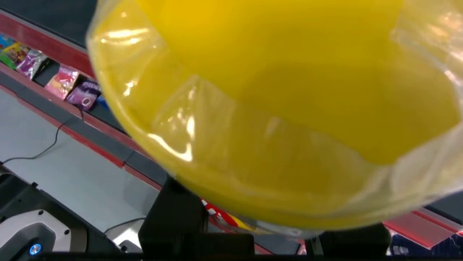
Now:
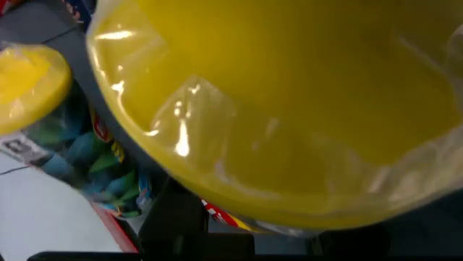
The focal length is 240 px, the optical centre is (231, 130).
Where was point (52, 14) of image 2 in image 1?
out of view
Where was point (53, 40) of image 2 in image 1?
out of view
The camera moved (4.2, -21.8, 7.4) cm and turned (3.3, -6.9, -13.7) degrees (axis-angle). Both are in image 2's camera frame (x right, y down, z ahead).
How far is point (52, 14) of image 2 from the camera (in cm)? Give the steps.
Match in image 1: out of view, so can't triangulate
Depth by eye ~ 56.8 cm
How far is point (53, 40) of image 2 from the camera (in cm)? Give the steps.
Match in image 1: out of view, so can't triangulate
Depth by eye ~ 50.6 cm
